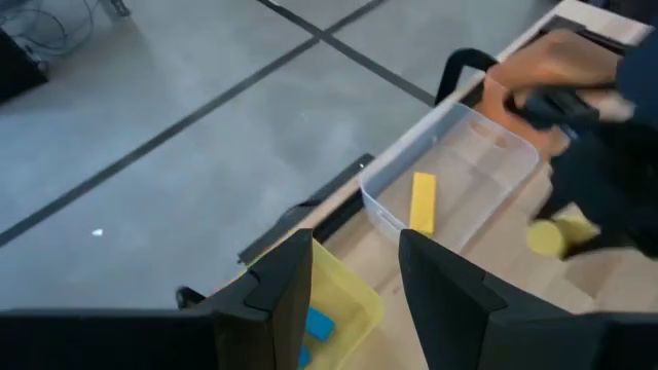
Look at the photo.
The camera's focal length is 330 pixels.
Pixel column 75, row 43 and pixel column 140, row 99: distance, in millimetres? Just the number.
754
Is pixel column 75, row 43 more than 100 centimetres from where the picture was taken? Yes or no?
Yes
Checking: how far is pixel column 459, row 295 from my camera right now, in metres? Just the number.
0.070
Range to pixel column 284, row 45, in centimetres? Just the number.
203.9
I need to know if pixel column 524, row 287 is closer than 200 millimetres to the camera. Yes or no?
No
